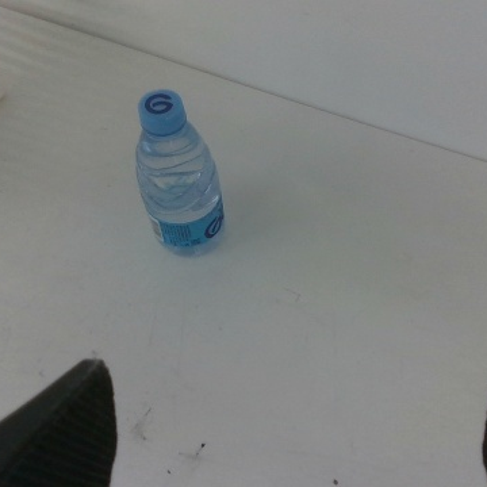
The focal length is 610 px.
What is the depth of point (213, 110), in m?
0.664
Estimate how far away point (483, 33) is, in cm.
51.0
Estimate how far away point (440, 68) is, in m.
0.556
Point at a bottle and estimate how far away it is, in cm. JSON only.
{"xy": [177, 175], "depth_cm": 46.4}
